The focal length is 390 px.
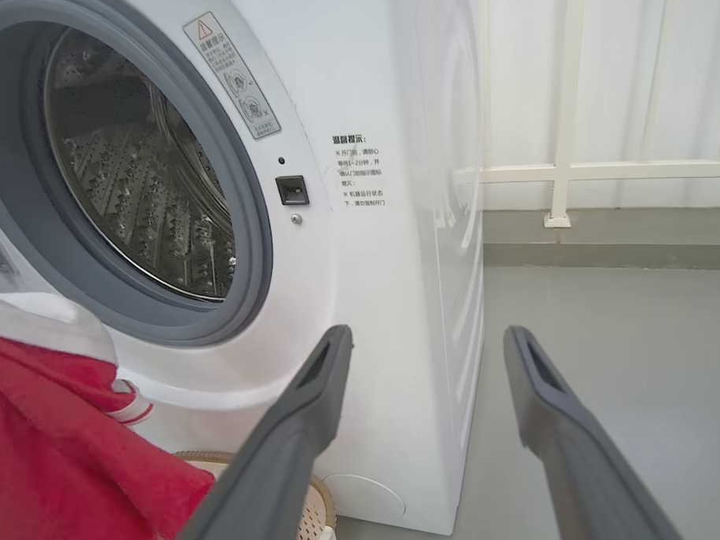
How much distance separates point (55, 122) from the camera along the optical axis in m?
0.455

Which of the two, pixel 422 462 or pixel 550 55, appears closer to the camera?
pixel 422 462

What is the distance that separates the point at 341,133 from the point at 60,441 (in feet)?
0.862

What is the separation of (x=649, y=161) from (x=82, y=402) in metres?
1.200

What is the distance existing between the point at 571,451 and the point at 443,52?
1.044 feet

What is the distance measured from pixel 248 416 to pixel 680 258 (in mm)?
1072

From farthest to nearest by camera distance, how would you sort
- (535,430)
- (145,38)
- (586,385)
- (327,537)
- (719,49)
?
(719,49) → (586,385) → (327,537) → (145,38) → (535,430)

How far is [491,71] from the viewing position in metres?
0.938

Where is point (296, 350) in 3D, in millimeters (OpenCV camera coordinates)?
(-61, 78, 387)

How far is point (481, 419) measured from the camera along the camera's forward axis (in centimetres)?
61.9

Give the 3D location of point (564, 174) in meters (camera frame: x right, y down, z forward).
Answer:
(0.530, -0.250, 0.949)

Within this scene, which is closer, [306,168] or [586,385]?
[306,168]

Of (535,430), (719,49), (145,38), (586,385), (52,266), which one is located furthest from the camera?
(719,49)

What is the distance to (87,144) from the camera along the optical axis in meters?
0.500

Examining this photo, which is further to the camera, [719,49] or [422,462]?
[719,49]

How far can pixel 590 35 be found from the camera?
2.832ft

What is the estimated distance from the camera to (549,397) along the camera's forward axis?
7.4 cm

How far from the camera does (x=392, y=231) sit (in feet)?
0.863

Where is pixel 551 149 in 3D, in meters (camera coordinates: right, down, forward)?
(0.516, -0.328, 0.990)

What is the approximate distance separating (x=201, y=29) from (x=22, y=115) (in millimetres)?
280

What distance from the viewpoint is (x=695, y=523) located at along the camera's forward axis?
40.5cm

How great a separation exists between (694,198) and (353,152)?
4.065 ft

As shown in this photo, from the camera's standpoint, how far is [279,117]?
26.9 cm
